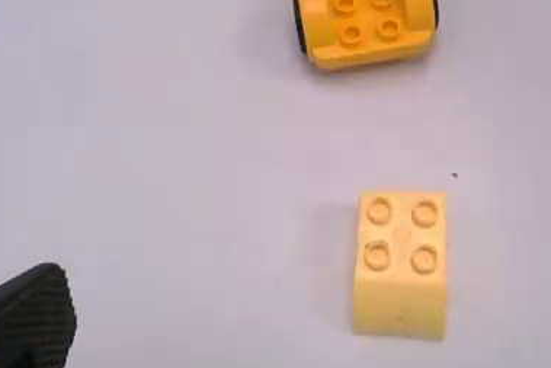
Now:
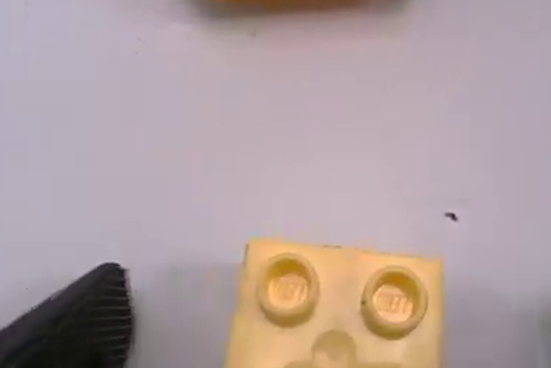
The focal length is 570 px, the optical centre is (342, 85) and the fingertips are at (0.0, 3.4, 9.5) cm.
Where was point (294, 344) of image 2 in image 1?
[384, 231]
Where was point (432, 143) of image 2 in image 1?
[443, 138]
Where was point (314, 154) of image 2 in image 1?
[383, 148]
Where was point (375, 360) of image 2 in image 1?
[419, 235]
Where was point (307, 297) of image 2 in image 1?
[387, 213]
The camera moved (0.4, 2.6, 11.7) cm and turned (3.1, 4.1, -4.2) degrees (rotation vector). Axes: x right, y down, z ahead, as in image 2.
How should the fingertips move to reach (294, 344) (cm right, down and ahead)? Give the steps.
Match in image 1: (384, 231)
Lens distortion: small
Without the rotation = (384, 231) rotated by (-3.1, -4.1, 4.2) degrees = (331, 265)
Disparity in y = 265 - 344 = -79 px
Pixels from centre = 265 - 85 = 180 px
Depth = (focal length × move down - pixels from centre × move ahead) / disparity = (570 × 2.6 - 180 × 11.7) / (-79) = (1482 - 2106) / (-79) = -624 / (-79) = 7.9 cm
Right of the camera = (x - centre x) × depth / focal length = (294 - 342) × 7.9 / 570 = -0.7 cm
Down from the camera = (y - centre y) × depth / focal length = (344 - 85) × 7.9 / 570 = 3.6 cm
From the fingertips = (right, down, depth) - fingertips = (-0.7, 3.6, 7.9) - (0.0, 3.4, 9.5) = (-0.7, 0.2, -1.6) cm
Is that point where the fingertips would close? yes
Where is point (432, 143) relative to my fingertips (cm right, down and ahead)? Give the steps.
Match in image 1: (443, 138)
Lens distortion: small
Without the rotation = (443, 138) rotated by (-3.1, -4.1, 4.2) degrees = (397, 174)
Disparity in x = 397 - 432 = -35 px
Pixels from centre = 397 - 342 = 55 px
Depth = (focal length × move right - pixels from centre × move ahead) / disparity = (570 × 0.4 - 55 × 11.7) / (-35) = (228 - 643.5) / (-35) = -415.5 / (-35) = 11.9 cm
Right of the camera = (x - centre x) × depth / focal length = (432 - 342) × 11.9 / 570 = 1.9 cm
Down from the camera = (y - centre y) × depth / focal length = (143 - 85) × 11.9 / 570 = 1.2 cm
From the fingertips = (right, down, depth) - fingertips = (1.9, 1.2, 11.9) - (0.0, 3.4, 9.5) = (1.9, -2.2, 2.4) cm
Is that point where the fingertips would close? no
